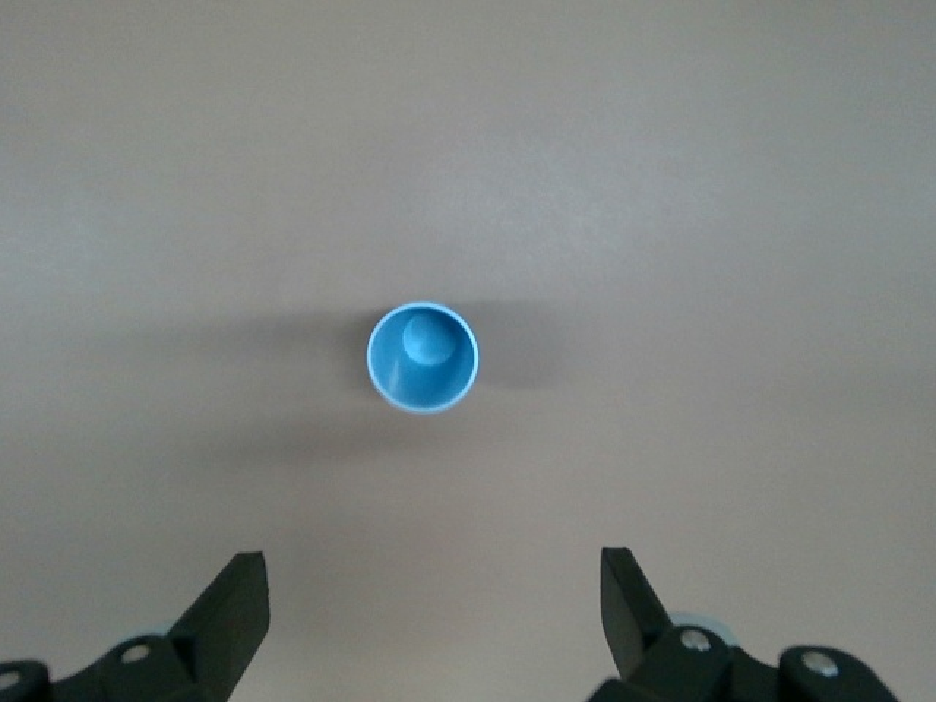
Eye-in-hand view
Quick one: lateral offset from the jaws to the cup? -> 2.6 cm to the left.
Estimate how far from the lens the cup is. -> Around 49.0 cm.
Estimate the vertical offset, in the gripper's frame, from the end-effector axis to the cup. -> Moving 1.8 cm up aligns it.
